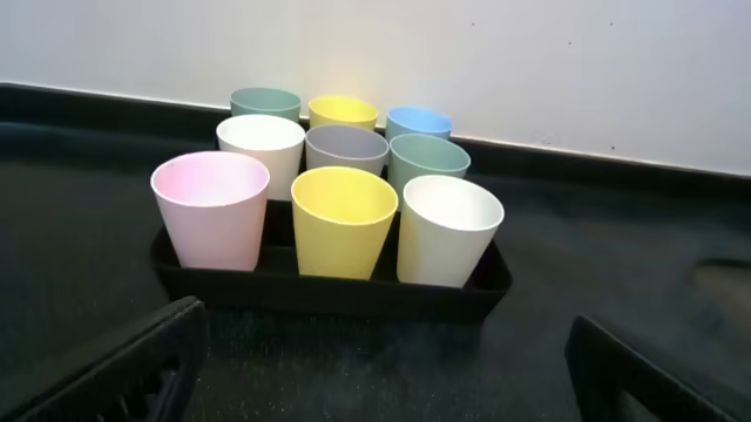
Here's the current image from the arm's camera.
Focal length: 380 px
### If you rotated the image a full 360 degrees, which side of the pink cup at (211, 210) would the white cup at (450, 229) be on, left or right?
right

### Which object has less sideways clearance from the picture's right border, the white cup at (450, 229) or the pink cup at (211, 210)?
the white cup

